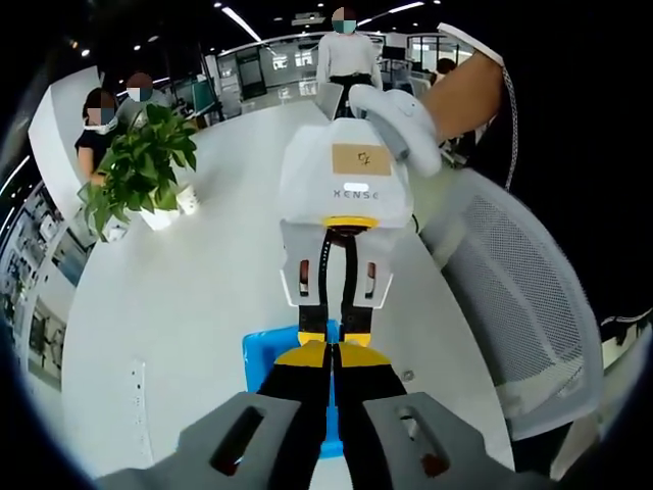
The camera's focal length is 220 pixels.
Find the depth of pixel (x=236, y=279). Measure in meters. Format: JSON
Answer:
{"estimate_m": 0.359}
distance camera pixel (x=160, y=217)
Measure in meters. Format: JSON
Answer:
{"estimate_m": 0.466}
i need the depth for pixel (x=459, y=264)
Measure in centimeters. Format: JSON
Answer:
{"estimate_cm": 33.5}
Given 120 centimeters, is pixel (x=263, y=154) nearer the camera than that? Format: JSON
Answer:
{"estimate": true}
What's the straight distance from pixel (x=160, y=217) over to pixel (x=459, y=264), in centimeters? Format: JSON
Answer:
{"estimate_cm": 73.2}
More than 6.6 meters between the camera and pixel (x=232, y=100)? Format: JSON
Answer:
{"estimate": false}
